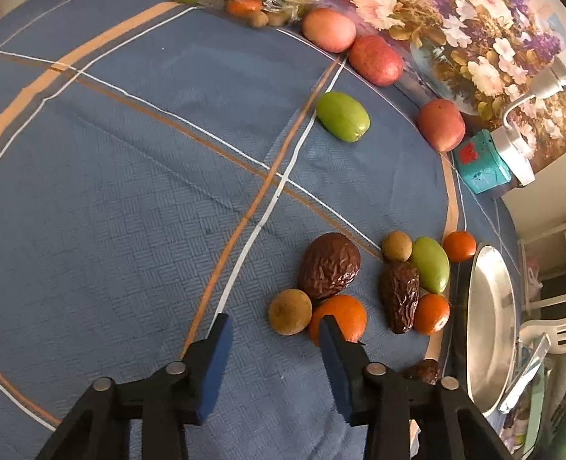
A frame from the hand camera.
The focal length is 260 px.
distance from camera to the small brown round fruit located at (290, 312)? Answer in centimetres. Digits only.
12.7
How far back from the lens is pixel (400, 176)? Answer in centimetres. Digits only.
23.6
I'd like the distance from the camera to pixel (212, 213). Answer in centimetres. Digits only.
14.3
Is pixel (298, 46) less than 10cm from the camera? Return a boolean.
False
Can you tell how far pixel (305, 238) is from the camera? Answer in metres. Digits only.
0.165
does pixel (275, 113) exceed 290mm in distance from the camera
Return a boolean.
False
